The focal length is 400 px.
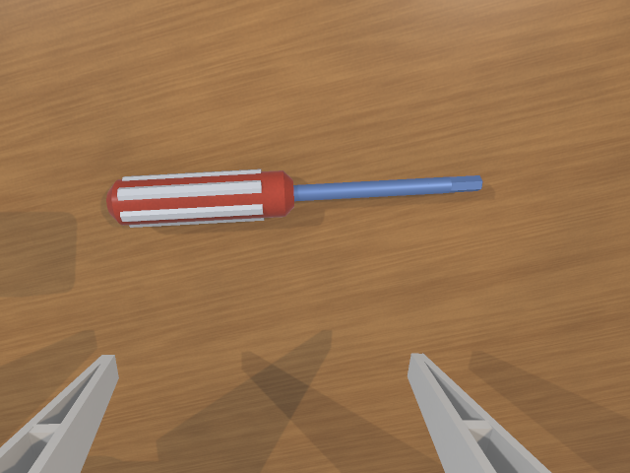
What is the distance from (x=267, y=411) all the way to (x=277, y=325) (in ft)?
0.147

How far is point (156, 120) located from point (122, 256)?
51 mm

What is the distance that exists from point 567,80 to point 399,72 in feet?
0.174

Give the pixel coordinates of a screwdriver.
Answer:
(247,195)

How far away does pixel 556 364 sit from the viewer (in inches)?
6.99

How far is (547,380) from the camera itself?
0.592 feet

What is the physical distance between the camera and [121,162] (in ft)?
0.418

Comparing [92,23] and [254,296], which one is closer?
[92,23]

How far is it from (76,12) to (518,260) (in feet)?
0.554

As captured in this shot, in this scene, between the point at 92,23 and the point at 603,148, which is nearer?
the point at 92,23

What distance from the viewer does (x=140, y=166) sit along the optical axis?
0.129 meters

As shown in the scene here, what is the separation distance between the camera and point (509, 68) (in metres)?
0.130

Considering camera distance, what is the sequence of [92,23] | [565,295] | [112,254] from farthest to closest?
[565,295], [112,254], [92,23]

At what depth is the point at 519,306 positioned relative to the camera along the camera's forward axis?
165mm

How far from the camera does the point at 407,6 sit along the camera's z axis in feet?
0.394

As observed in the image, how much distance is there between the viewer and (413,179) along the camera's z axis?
0.131 meters

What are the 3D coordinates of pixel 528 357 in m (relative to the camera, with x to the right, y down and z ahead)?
(0.087, 0.050, 0.175)

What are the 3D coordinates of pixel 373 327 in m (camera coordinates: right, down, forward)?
(0.023, 0.036, 0.162)
